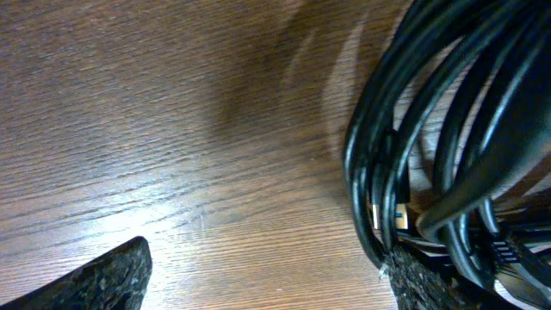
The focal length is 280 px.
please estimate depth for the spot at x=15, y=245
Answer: 6 inches
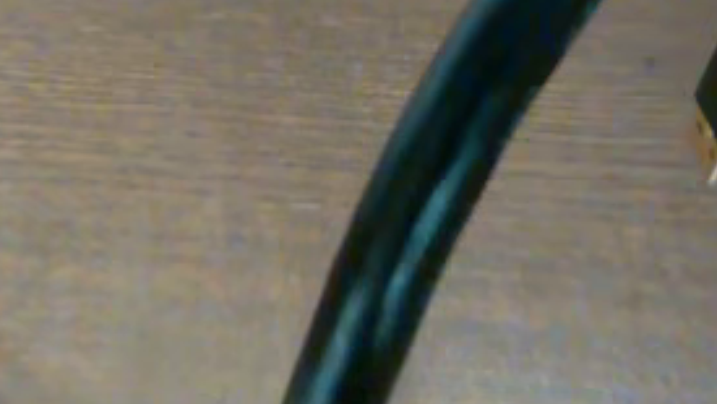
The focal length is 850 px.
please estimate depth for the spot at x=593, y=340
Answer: 12 inches
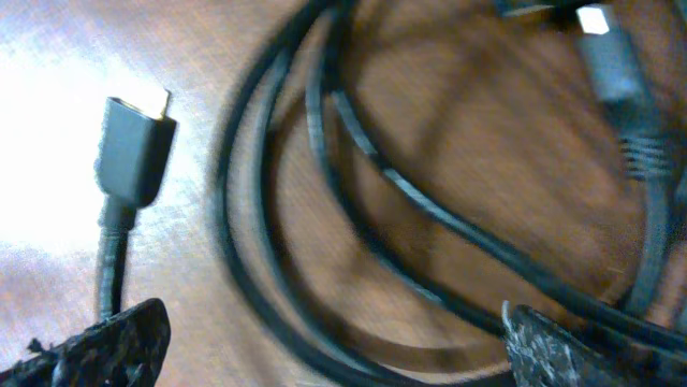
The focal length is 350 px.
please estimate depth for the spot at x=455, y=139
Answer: 5 inches
